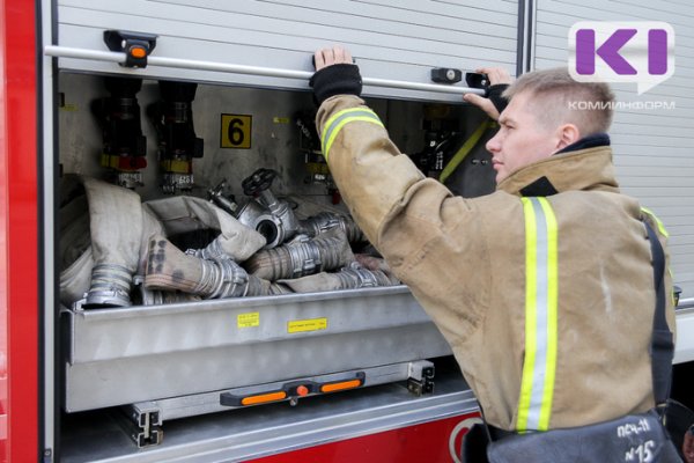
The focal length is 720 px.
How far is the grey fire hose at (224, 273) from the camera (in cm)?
190.9
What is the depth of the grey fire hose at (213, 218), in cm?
226.0
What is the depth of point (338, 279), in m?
2.270
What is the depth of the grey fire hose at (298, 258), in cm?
233.6
